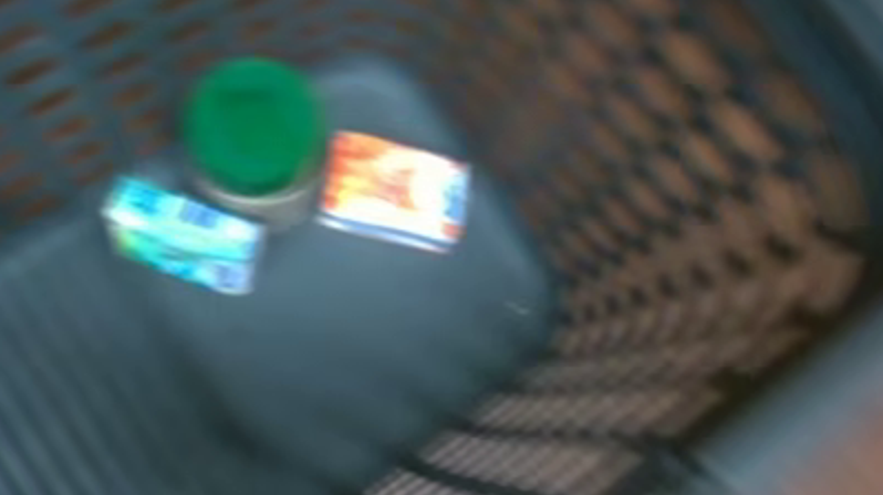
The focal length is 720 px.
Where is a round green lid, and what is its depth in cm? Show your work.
Pixel: (251, 109)
Edge pixels: (221, 64), (282, 187)
Apparent size = √((282 − 221)² + (187 − 64)²) = 137 px
Physical size ≈ 6.9 cm
Depth = focal length × physical size ÷ apparent size = 720 × 6.9 ÷ 137 = 36.3 cm
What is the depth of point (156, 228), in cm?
37.6
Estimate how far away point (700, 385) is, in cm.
24.1
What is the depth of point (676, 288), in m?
0.333
